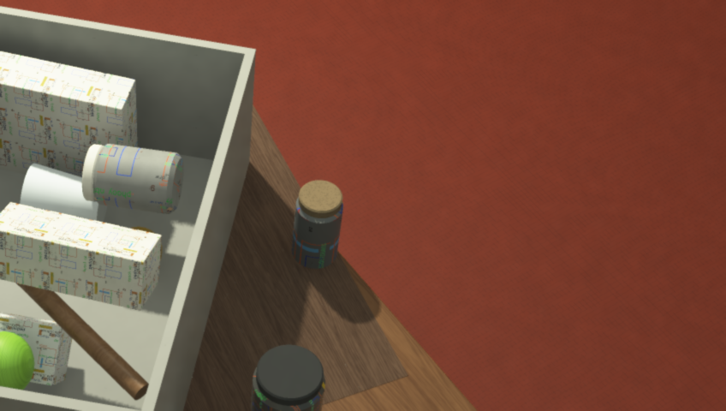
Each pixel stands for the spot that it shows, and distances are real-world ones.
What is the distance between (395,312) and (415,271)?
11.1cm

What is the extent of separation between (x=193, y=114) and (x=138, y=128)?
0.093 m

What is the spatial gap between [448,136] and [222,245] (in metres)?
1.223

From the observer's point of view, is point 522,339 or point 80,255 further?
point 522,339

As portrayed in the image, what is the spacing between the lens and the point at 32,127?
6.184 ft

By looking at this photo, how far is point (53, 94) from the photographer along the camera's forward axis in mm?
1831

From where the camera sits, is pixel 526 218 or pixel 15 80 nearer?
pixel 15 80

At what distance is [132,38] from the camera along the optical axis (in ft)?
6.105

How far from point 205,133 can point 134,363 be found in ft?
1.231

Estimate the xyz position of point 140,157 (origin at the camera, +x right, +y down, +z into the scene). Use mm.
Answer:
(-288, -63, 1795)

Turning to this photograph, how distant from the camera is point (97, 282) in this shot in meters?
1.623

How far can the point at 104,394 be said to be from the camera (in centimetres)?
173.3

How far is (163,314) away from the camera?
5.983ft

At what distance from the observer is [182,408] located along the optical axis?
1724mm

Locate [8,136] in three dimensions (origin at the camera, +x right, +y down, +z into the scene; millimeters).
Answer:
(-489, -95, 1909)

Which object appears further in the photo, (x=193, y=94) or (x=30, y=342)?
(x=193, y=94)

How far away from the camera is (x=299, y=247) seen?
1878 mm
